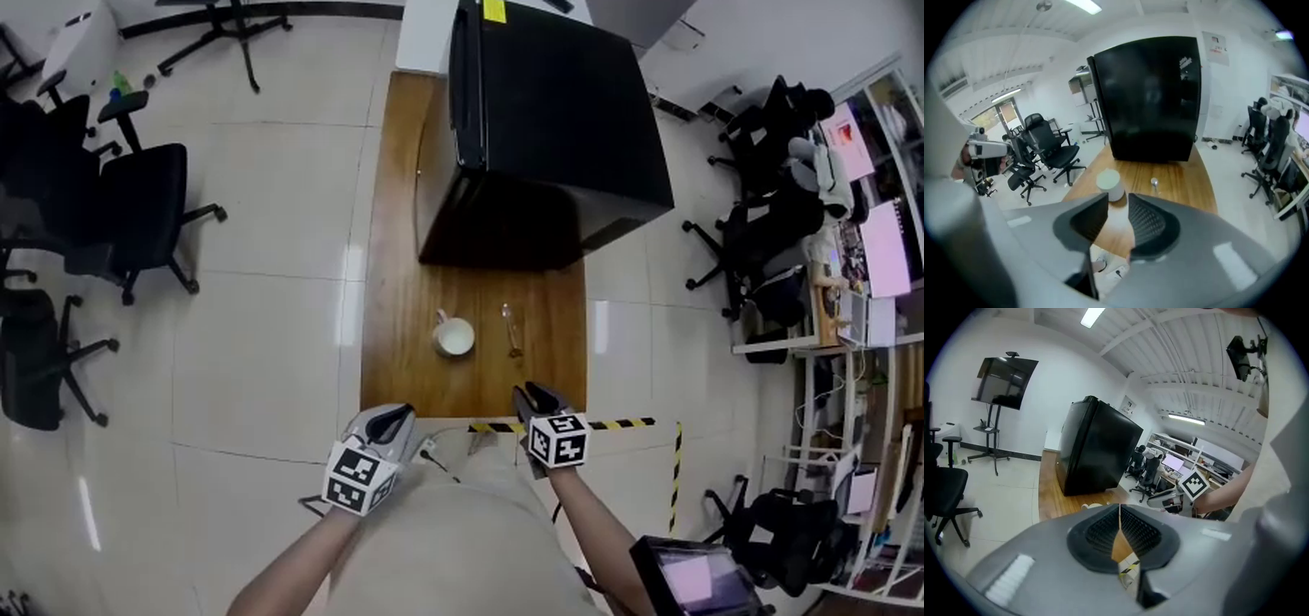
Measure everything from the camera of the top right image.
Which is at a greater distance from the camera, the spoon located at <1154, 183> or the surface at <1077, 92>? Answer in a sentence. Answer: That's the surface at <1077, 92>.
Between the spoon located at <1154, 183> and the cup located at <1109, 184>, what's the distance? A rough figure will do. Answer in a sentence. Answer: They're about 175 millimeters apart.
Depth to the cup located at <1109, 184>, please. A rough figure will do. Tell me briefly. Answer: Depth: 267 millimeters.
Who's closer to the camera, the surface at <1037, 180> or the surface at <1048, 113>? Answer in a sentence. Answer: The closer one is the surface at <1037, 180>.
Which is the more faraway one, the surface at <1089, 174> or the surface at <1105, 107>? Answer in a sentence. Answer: It would be the surface at <1089, 174>.
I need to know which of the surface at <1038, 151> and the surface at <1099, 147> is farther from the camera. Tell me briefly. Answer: Farther: the surface at <1099, 147>
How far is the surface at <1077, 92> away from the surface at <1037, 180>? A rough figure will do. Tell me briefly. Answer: Around 2085 millimeters, point to point.
